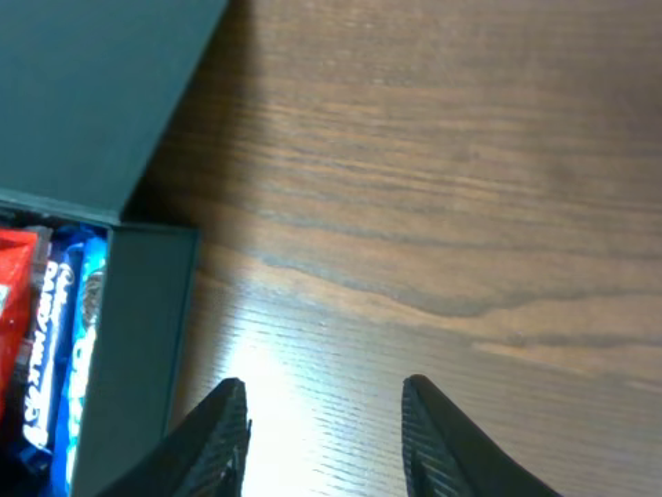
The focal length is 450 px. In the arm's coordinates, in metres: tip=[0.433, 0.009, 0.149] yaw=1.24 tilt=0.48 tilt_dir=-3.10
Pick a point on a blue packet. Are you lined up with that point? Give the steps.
Blue packet: at (54, 312)
Going straight down, the gripper lands at: (373, 313)
Error right in the picture ≈ -0.177 m
Error up in the picture ≈ -0.001 m
Picture right, in the arm's axes = (cos(yaw), sin(yaw)) = (cos(1.24), sin(1.24)) = (0.325, 0.946)
Picture up, in the arm's axes = (-sin(yaw), cos(yaw)) = (-0.946, 0.325)
Move = error right · picture right + error up · picture up = -0.177 · (0.325, 0.946) + (-0.001) · (-0.946, 0.325) = (-0.057, -0.168) m
Goal = tip + move = (0.433, 0.009) + (-0.057, -0.168) = (0.376, -0.159) m
Length of the move = √((-0.057)² + (-0.168)²) = 0.177 m
Lined up (within 0.02 m)? 0.177 ≥ 0.02, so no
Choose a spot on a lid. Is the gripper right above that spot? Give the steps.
Lid: at (33, 87)
Going straight down, the gripper lands at: (373, 313)
Error right in the picture ≈ -0.176 m
Error up in the picture ≈ 0.120 m
Picture right, in the arm's axes = (cos(yaw), sin(yaw)) = (cos(1.24), sin(1.24)) = (0.325, 0.946)
Picture up, in the arm's axes = (-sin(yaw), cos(yaw)) = (-0.946, 0.325)
Move = error right · picture right + error up · picture up = -0.176 · (0.325, 0.946) + 0.120 · (-0.946, 0.325) = (-0.171, -0.127) m
Goal = tip + move = (0.433, 0.009) + (-0.171, -0.127) = (0.262, -0.118) m
Length of the move = √((-0.171)² + (-0.127)²) = 0.213 m
Lined up (within 0.02 m)? 0.213 ≥ 0.02, so no
